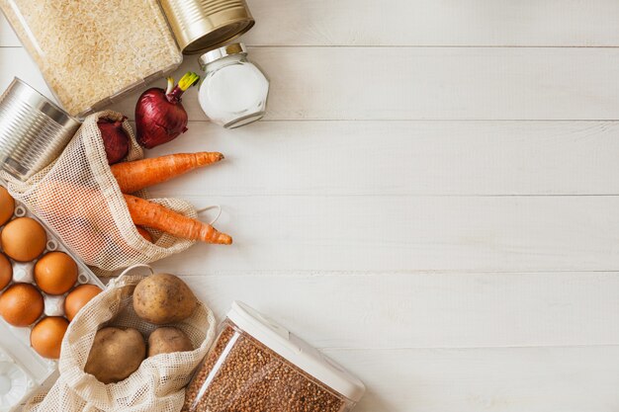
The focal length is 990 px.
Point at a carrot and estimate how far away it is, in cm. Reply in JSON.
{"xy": [159, 169], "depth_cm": 99.3}
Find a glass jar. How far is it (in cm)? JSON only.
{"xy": [232, 87], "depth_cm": 98.1}
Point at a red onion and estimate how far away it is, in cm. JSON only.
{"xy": [162, 113], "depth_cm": 97.9}
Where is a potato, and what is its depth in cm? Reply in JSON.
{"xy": [163, 299], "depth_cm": 95.6}
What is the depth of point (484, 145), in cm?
104.1
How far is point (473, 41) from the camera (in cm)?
103.8
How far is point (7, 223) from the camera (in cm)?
97.3
